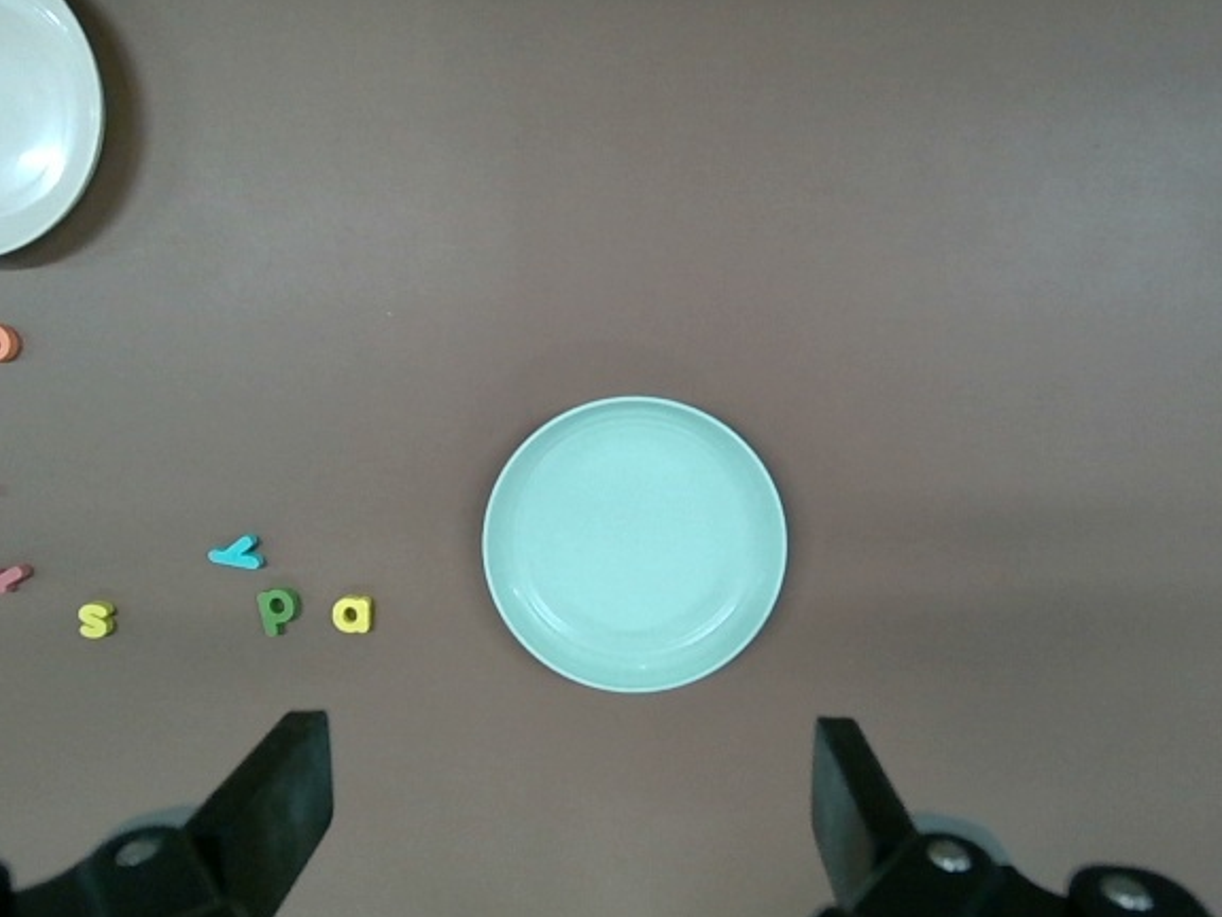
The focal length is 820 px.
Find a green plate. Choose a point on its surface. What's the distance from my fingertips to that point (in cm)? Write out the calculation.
Where the fingertips would meet: at (579, 735), depth ≈ 16.4 cm
Green plate: at (637, 544), depth ≈ 55.7 cm
Ahead = object depth - fingertip depth = 55.7 - 16.4 = 39.3 cm
Right of the fingertips ≈ 1.4 cm
Down from the fingertips ≈ 1.3 cm
Total distance = √(ahead² + right² + down²) = √(39.3² + 1.4² + 1.3²) = 39.3 cm
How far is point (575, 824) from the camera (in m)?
0.589
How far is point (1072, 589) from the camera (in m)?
0.561
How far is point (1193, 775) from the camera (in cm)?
57.6
